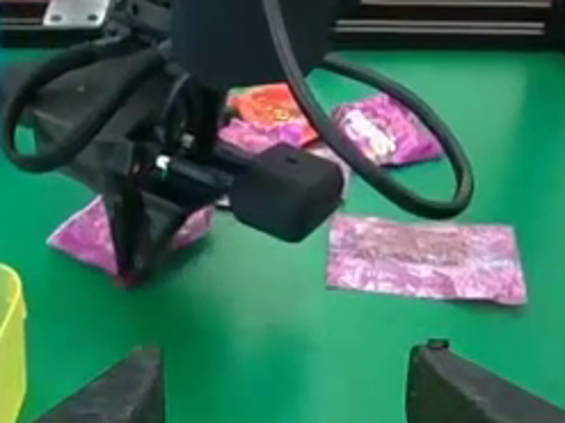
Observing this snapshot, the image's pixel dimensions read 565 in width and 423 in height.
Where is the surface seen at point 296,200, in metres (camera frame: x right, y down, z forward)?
(0.005, -0.005, 0.352)

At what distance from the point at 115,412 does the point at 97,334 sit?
12.35 inches

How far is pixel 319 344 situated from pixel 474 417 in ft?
0.997

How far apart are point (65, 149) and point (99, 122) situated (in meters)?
0.020

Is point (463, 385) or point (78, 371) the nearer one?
point (463, 385)

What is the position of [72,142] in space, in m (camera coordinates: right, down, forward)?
(-0.091, -0.030, 0.315)

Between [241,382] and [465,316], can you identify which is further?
[465,316]

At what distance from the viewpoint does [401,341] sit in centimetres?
39.1

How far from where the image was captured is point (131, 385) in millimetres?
88

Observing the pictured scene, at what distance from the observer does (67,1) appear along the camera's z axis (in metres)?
0.637

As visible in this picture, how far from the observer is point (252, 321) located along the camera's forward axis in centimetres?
39.4

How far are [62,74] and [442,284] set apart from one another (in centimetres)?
23.6

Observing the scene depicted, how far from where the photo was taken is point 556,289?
0.430 metres

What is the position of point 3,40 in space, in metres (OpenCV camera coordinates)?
(-0.233, -0.143, 0.606)

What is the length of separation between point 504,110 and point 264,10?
354mm

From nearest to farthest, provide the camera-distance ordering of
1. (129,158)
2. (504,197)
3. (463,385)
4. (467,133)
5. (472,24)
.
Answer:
(463,385) < (129,158) < (504,197) < (467,133) < (472,24)

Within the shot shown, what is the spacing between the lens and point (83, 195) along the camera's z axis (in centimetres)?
46.6

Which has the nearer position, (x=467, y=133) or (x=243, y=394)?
(x=243, y=394)

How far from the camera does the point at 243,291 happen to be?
41.1cm

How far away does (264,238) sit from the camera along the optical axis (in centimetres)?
44.5

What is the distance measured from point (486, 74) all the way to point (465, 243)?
21.7 cm

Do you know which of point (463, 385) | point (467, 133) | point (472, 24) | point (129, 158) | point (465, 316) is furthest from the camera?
point (472, 24)

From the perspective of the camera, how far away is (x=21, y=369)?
332 mm
